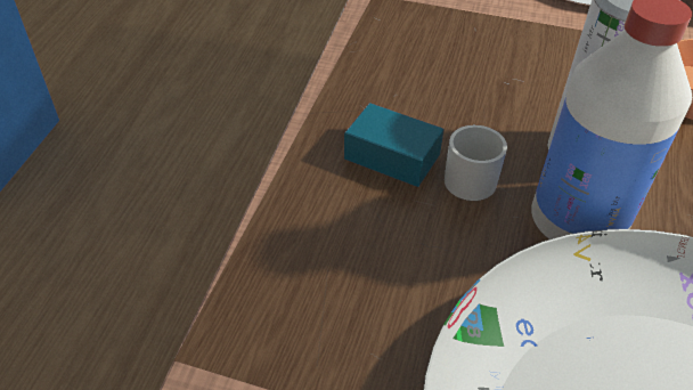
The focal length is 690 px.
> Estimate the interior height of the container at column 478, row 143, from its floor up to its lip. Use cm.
3
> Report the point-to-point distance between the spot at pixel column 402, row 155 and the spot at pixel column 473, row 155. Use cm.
6
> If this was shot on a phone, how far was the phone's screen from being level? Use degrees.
44
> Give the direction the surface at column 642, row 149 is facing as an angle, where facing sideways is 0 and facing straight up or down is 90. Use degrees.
0
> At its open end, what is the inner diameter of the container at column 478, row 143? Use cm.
3
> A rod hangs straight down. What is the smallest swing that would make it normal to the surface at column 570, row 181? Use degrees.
90
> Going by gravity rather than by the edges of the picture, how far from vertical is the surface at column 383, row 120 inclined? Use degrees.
90
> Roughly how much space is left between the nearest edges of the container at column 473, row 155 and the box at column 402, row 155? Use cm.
1
